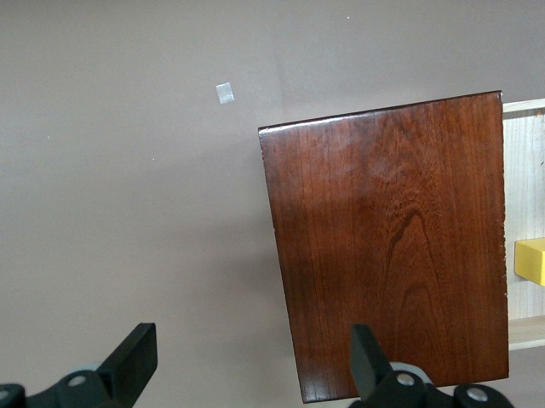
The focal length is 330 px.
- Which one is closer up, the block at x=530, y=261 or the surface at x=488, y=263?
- The surface at x=488, y=263
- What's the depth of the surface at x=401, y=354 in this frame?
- 39.9 cm
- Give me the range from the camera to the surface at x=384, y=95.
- 54.2 cm
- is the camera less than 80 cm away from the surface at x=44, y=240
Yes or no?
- Yes
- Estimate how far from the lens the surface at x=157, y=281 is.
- 61.4 cm
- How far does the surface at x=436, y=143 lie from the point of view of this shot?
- 35.1 cm
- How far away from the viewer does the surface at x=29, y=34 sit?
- 53.7 cm
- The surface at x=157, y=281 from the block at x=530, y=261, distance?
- 59.4 cm
